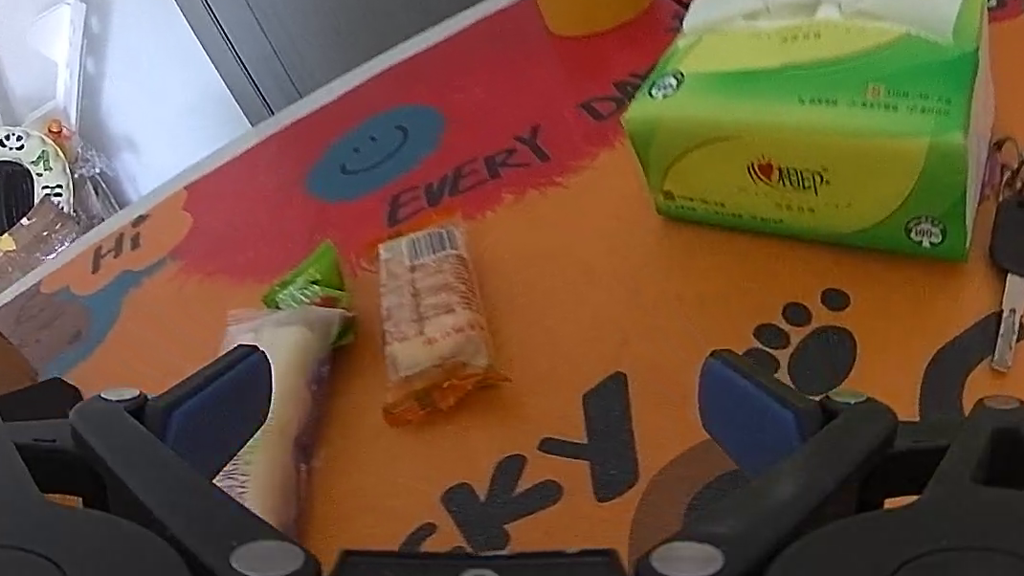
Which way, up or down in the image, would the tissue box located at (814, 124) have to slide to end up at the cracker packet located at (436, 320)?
down

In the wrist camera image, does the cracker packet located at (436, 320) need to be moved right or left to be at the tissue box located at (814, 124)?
right

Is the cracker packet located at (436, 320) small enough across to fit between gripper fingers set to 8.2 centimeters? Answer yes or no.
yes

